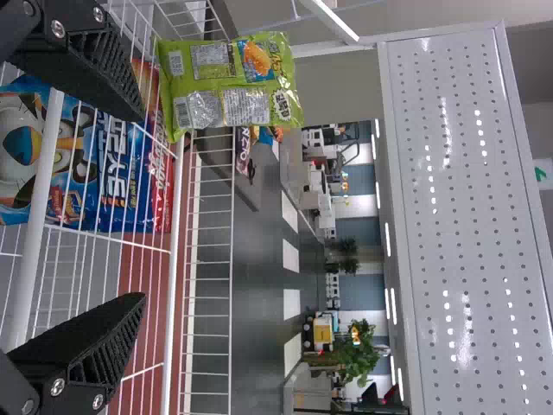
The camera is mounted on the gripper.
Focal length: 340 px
Looking through the camera, point column 142, row 67 is about 20.8 inches away.
From the viewpoint of this photo, point column 235, row 69 is 20.7 inches away.
The camera is separated from point column 434, row 170 by 19.3 inches.
The camera's distance to point column 395, row 104 comes out to 20.6 inches.
In camera coordinates, point column 393, row 151 has a depth of 20.0 inches.
The camera is separated from point column 498, row 233 by 18.0 inches.
Point column 454, row 127 appears at a camera distance of 19.7 inches.
